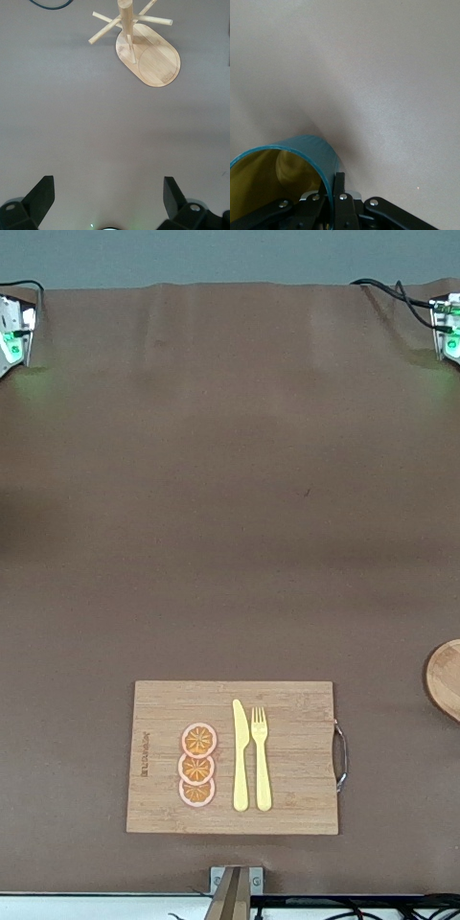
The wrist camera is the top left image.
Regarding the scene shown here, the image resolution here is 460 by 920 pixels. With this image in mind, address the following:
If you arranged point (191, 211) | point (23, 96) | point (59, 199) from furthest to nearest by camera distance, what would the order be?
point (59, 199) > point (23, 96) > point (191, 211)

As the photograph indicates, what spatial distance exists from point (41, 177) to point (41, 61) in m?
0.415

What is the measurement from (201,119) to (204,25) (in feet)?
0.947

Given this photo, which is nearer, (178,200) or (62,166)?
(178,200)

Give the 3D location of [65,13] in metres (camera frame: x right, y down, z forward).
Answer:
(-0.153, -0.316, 0.580)

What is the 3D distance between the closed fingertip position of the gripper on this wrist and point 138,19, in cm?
31.6

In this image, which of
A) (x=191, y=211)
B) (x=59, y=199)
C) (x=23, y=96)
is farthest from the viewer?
(x=59, y=199)

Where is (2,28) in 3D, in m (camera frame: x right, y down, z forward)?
(-0.360, -0.277, 0.604)

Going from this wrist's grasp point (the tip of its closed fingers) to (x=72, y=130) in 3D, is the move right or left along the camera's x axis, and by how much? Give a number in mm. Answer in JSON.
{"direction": "left", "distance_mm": 140}

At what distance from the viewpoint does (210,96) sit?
22.96 inches

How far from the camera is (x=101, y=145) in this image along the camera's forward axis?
645mm

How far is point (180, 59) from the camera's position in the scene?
57.3cm

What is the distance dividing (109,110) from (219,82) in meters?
0.361

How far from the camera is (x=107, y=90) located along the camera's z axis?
61.0 centimetres

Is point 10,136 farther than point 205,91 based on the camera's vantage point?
Yes

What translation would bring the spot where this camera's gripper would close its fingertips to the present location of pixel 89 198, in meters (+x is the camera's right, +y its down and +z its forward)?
(-0.087, 0.246, 0.521)

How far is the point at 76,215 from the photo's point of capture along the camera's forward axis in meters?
0.702

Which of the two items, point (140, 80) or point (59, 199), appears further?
point (59, 199)

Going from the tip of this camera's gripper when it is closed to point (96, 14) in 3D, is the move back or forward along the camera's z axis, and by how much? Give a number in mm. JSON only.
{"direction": "forward", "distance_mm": 268}

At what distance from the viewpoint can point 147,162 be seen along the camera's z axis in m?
0.641

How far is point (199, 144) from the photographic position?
2.013ft

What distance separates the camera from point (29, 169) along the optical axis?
0.685 m

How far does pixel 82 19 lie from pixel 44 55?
16.6cm

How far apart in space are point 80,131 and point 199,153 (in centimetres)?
41.2

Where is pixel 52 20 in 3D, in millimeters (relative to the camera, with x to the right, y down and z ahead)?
(-196, -298, 587)

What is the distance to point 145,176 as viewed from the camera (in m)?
0.650

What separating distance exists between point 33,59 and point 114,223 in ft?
2.137
